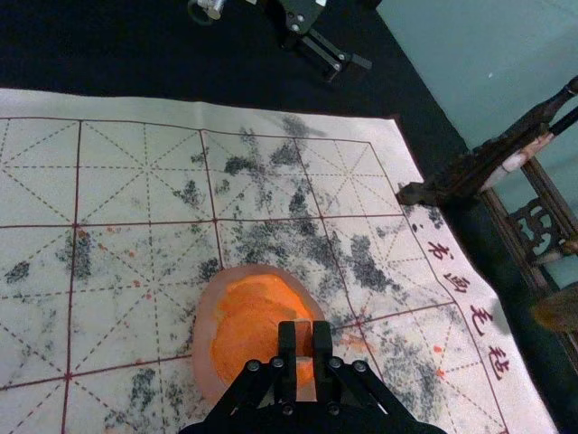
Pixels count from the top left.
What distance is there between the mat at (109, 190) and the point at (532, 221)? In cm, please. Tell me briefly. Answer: Around 34 cm.
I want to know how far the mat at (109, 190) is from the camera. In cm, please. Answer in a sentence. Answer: Its depth is about 27 cm.
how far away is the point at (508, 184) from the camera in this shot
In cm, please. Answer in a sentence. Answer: It's about 40 cm away.
